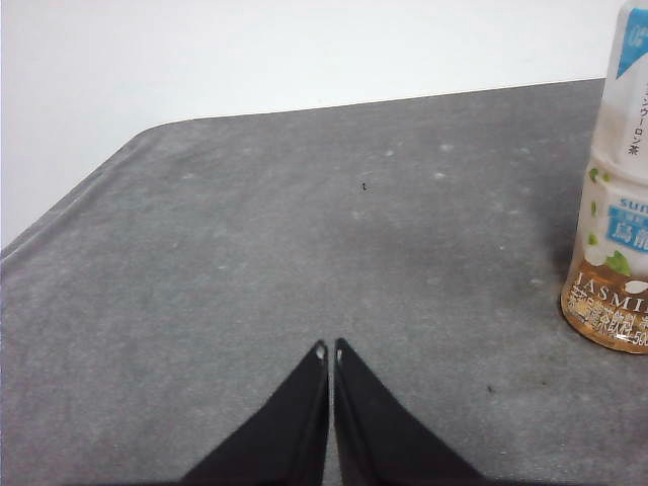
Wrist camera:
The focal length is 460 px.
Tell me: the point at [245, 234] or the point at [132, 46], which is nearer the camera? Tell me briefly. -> Looks like the point at [245, 234].
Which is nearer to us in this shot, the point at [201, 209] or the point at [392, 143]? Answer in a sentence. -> The point at [201, 209] is nearer.
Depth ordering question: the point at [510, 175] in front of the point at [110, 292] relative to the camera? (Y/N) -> N.
